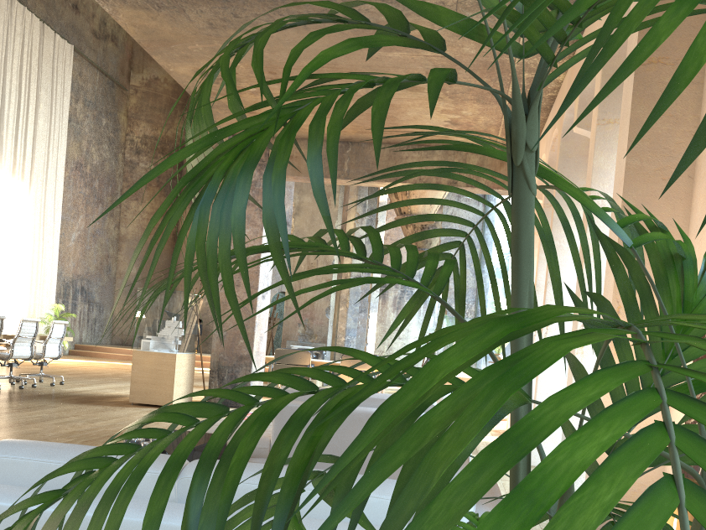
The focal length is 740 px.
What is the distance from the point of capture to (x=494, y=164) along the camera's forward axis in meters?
10.3

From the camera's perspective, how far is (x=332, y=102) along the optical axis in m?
0.66

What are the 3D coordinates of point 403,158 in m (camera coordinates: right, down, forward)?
(0.71, -1.45, 10.49)

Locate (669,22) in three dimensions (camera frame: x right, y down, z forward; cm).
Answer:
(17, -13, 41)

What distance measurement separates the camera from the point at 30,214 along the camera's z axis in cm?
1989

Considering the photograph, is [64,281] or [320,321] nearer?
[320,321]

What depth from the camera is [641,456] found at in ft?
0.97

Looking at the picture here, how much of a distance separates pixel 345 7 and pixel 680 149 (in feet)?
12.4

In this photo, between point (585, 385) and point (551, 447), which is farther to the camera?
point (551, 447)

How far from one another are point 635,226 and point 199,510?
60 cm

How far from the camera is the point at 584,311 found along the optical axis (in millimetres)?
411

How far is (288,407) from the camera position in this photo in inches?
193

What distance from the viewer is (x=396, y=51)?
290 inches

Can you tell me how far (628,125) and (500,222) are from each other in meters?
42.2

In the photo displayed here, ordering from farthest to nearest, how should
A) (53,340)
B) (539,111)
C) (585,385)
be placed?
(53,340) > (539,111) > (585,385)

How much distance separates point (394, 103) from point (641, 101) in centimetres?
481

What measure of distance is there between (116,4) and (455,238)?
35.5ft

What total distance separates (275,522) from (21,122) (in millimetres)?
21158

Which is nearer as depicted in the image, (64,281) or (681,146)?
(681,146)

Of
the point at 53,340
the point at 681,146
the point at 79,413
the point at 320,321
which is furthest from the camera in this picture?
the point at 320,321

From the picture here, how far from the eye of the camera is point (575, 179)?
7330mm

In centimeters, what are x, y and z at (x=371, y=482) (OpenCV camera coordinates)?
(1, 10, 33)

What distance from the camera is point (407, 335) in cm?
2358
